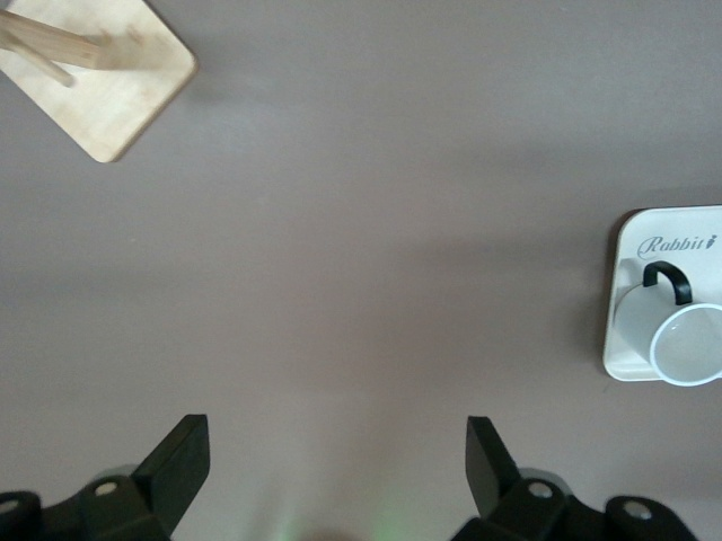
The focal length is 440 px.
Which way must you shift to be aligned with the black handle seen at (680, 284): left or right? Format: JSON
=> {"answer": "right"}
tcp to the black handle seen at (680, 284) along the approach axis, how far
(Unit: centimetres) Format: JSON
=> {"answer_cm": 28.5}
